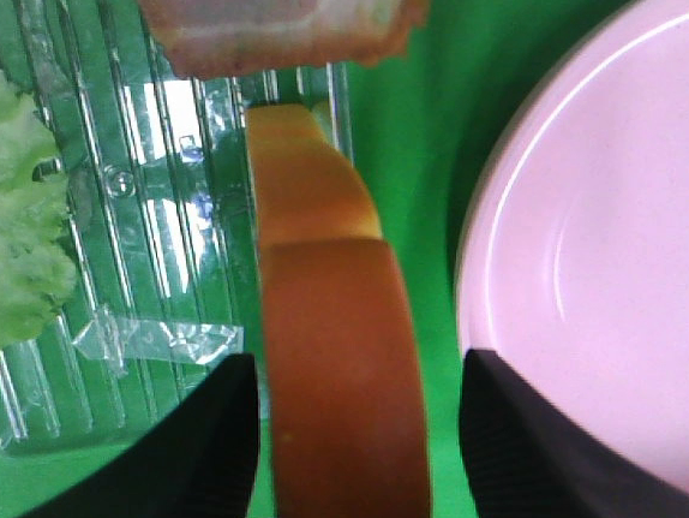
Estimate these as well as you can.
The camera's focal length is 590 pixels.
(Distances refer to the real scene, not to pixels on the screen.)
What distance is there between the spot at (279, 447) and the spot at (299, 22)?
My estimate is 13.3 centimetres.

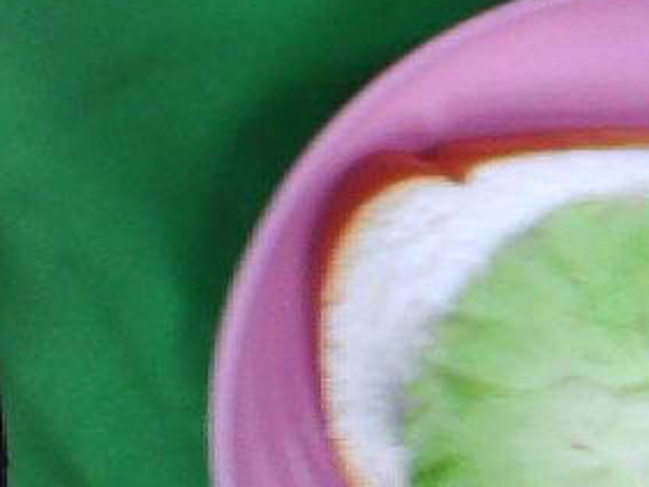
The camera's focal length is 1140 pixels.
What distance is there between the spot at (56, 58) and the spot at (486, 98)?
My estimate is 10.2 centimetres.

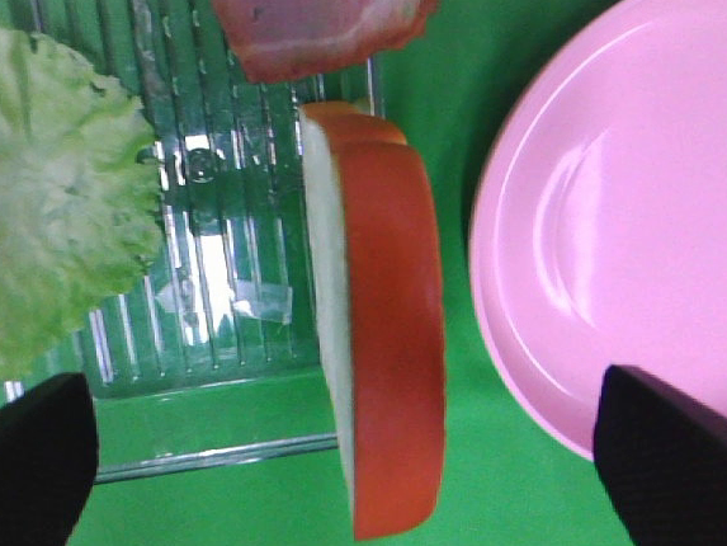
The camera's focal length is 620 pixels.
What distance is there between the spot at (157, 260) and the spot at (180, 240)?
My estimate is 1.3 centimetres.

